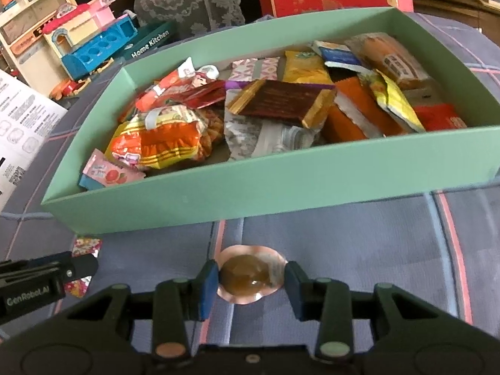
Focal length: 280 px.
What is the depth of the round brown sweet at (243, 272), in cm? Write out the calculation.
Actual size ≈ 2.0 cm
Endpoints: (242, 255), (246, 296)
Size in the image = √((246 - 242)² + (296 - 255)²) = 41 px
Distance = focal length · actual size / size in the image = 280 · 2.0 / 41 = 13.7 cm
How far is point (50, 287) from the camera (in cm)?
12.9
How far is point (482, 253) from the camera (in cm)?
13.6
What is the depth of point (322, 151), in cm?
14.8
